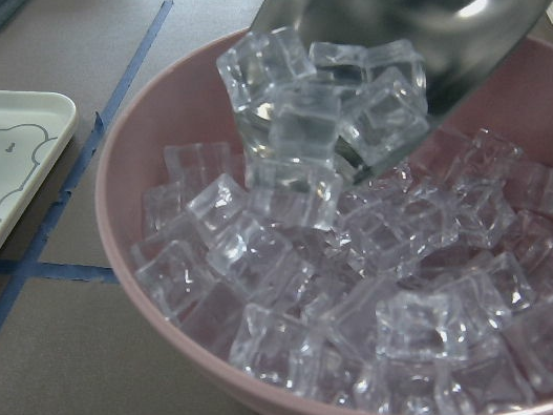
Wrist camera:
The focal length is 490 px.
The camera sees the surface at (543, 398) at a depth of 14.9 cm.
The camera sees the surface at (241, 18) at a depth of 44.9 cm.
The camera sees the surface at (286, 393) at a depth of 11.4 cm.
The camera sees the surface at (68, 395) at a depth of 21.1 cm.
